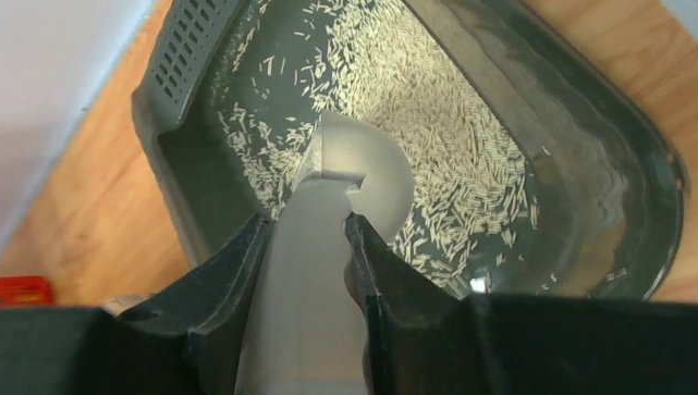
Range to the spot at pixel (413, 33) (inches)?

~12.0 in

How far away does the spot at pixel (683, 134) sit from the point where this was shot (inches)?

~9.2 in

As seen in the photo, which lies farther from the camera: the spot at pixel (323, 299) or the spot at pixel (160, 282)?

the spot at pixel (160, 282)

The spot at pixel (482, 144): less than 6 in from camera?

no

